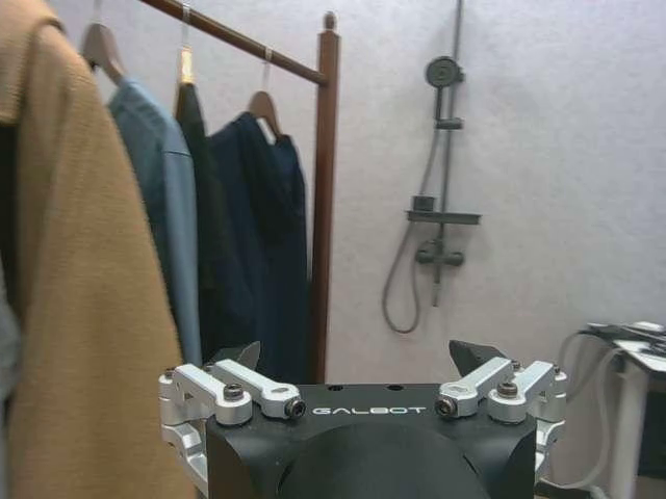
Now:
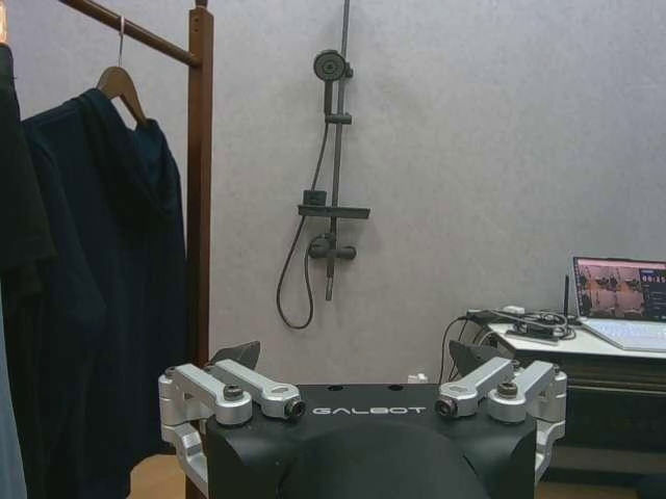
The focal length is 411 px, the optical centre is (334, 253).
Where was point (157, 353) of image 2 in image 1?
[283, 346]
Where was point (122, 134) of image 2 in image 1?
[265, 149]
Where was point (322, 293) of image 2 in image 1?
[428, 299]
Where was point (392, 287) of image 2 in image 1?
[503, 296]
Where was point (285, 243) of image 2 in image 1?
[392, 248]
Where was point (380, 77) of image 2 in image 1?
[493, 79]
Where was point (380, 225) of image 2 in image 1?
[490, 231]
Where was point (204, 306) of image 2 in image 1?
[324, 305]
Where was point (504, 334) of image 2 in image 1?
[636, 352]
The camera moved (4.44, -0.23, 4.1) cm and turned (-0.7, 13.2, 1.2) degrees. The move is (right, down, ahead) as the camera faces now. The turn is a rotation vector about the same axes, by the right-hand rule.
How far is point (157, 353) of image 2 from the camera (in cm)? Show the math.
Match in image 1: (283, 346)
Lens distortion: small
With the camera's turn undone = (283, 346) rotated by (0.7, -13.2, -1.2) degrees = (185, 348)
Shift in x = 185 − 157 = 28 px
Pixels from centre = 185 − 334 = -149 px
Depth = (focal length × move right − pixels from centre × move ahead) ÷ shift = (411 × 4.44 − (-149) × 4.1) ÷ 28 = (1824.84 − (-610.9)) ÷ 28 = 2435.74 ÷ 28 = 87.0 cm
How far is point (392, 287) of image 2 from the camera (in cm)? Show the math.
Match in image 1: (503, 296)
Lens distortion: small
With the camera's turn undone = (503, 296) rotated by (0.7, -13.2, -1.2) degrees = (401, 286)
Shift in x = 401 − 392 = 9 px, too small to triangulate
Depth ≈ 172.2 cm
